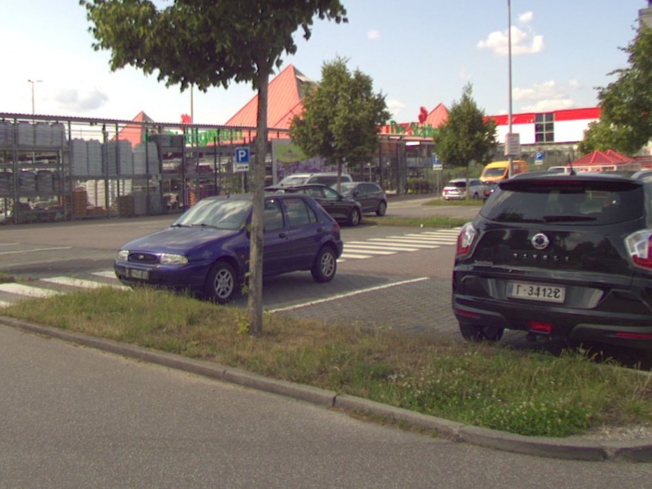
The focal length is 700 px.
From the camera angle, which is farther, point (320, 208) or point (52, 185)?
point (52, 185)

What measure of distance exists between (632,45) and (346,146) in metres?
9.24

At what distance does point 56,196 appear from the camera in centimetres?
2994

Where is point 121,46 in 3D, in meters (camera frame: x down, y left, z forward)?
(-1.73, 1.84, 5.99)

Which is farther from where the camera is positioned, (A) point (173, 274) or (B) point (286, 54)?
(A) point (173, 274)

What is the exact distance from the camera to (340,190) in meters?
26.8

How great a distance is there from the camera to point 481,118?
42.1 m

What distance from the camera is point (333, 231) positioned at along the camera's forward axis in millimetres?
10788

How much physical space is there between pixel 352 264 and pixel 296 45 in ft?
24.3

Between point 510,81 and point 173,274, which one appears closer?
point 173,274

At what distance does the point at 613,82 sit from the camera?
1964cm

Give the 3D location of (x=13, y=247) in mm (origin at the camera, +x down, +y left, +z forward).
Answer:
(126, 8690, 18412)

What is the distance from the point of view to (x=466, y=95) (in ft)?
138

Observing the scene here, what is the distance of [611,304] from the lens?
5420 millimetres

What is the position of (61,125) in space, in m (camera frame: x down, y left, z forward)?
(-5.42, 12.47, 31.22)

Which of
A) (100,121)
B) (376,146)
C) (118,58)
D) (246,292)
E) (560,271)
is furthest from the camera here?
(100,121)

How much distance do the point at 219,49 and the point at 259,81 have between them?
50cm

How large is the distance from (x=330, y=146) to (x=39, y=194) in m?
13.3

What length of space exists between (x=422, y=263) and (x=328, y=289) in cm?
400

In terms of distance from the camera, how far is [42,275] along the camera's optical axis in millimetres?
11734

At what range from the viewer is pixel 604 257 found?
18.4 feet

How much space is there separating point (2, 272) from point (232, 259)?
19.3 ft

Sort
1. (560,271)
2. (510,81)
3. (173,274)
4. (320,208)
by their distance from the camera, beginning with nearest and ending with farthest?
(560,271)
(173,274)
(320,208)
(510,81)
